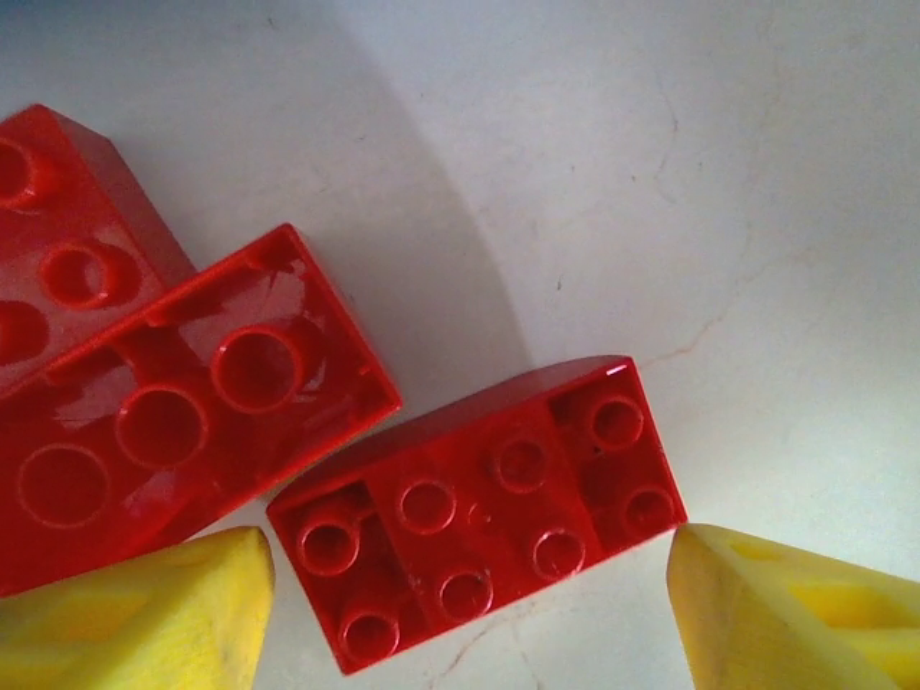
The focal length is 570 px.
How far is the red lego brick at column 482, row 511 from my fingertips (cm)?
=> The straight-line distance between the gripper tips and the red lego brick at column 482, row 511 is 1.0 cm.
